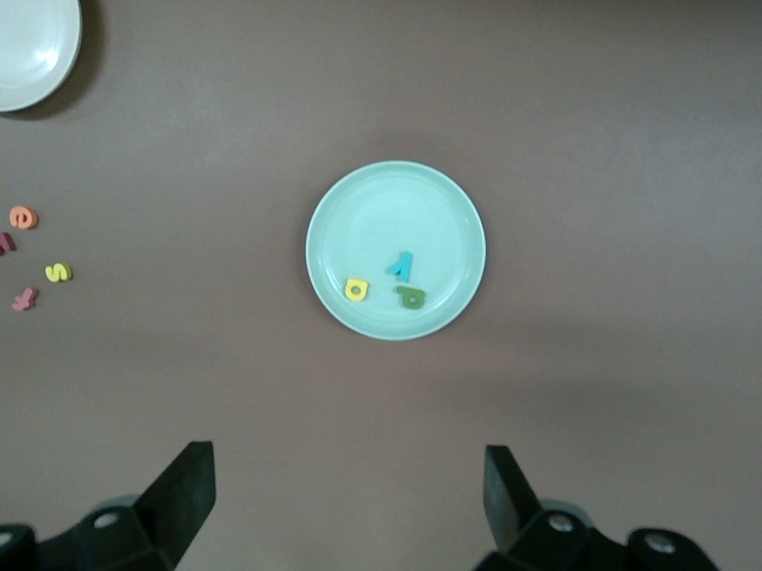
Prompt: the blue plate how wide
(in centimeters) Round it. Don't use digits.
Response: Twenty centimetres.

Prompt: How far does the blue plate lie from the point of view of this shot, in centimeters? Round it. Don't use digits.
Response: Fifty-three centimetres.

